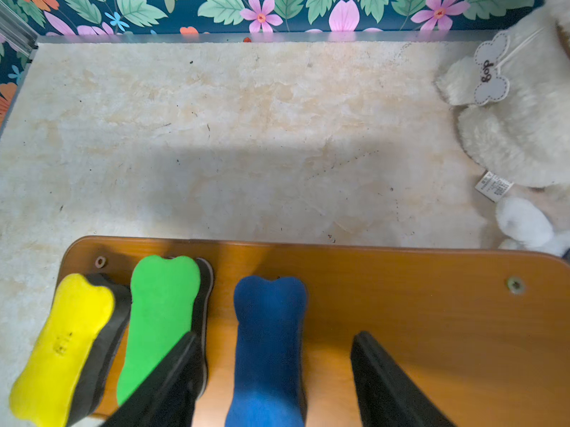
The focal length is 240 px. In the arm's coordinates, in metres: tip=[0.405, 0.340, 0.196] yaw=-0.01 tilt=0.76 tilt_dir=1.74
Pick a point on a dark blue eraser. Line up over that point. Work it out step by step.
Dark blue eraser: at (269, 401)
Spot straight below the gripper: (296, 304)
Gap right in the picture ≈ -0.002 m
Gap up in the picture ≈ -0.021 m
Picture right, in the arm's axes = (cos(yaw), sin(yaw)) = (cos(-0.01), sin(-0.01)) = (1.000, -0.010)
Picture up, in the arm's axes = (-sin(yaw), cos(yaw)) = (0.010, 1.000)
Move = gap right · picture right + gap up · picture up = -0.002 · (1.000, -0.010) + (-0.021) · (0.010, 1.000) = (-0.002, -0.021) m
Goal = tip + move = (0.405, 0.340) + (-0.002, -0.021) = (0.403, 0.319) m
Length of the move = √((-0.002)² + (-0.021)²) = 0.021 m
Lined up already (within 0.02 m)? 0.021 ≥ 0.02, so no
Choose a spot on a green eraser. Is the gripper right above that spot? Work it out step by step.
Green eraser: at (171, 285)
Spot straight below the gripper: (296, 304)
Gap right in the picture ≈ -0.056 m
Gap up in the picture ≈ 0.019 m
Picture right, in the arm's axes = (cos(yaw), sin(yaw)) = (cos(-0.01), sin(-0.01)) = (1.000, -0.010)
Picture up, in the arm's axes = (-sin(yaw), cos(yaw)) = (0.010, 1.000)
Move = gap right · picture right + gap up · picture up = -0.056 · (1.000, -0.010) + 0.019 · (0.010, 1.000) = (-0.056, 0.020) m
Goal = tip + move = (0.405, 0.340) + (-0.056, 0.020) = (0.349, 0.360) m
Length of the move = √((-0.056)² + 0.020²) = 0.059 m
Lined up (within 0.02 m)? 0.059 ≥ 0.02, so no
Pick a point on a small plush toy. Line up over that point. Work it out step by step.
Small plush toy: at (525, 226)
Spot straight below the gripper: (296, 304)
Gap right in the picture ≈ 0.212 m
Gap up in the picture ≈ 0.070 m
Picture right, in the arm's axes = (cos(yaw), sin(yaw)) = (cos(-0.01), sin(-0.01)) = (1.000, -0.010)
Picture up, in the arm's axes = (-sin(yaw), cos(yaw)) = (0.010, 1.000)
Move = gap right · picture right + gap up · picture up = 0.212 · (1.000, -0.010) + 0.070 · (0.010, 1.000) = (0.213, 0.068) m
Goal = tip + move = (0.405, 0.340) + (0.213, 0.068) = (0.618, 0.408) m
Length of the move = √(0.213² + 0.068²) = 0.224 m
Lined up already (within 0.02 m)? 0.224 ≥ 0.02, so no
